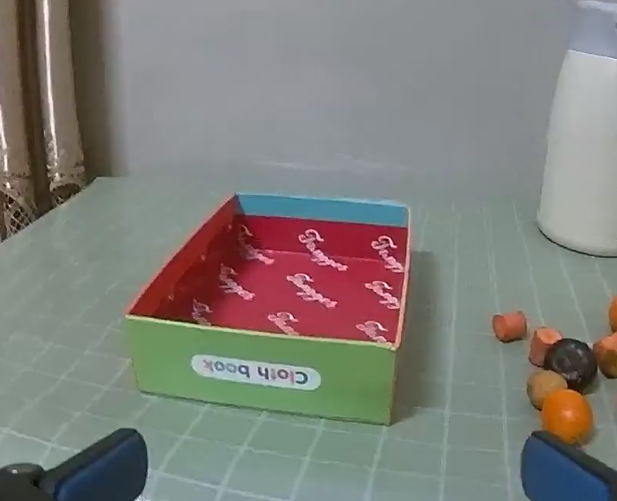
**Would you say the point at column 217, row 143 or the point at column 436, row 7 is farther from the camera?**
point at column 217, row 143

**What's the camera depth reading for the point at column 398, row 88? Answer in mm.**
701

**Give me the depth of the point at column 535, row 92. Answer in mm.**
653

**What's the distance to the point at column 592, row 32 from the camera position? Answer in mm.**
493

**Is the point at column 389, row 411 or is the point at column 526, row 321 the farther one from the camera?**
point at column 526, row 321

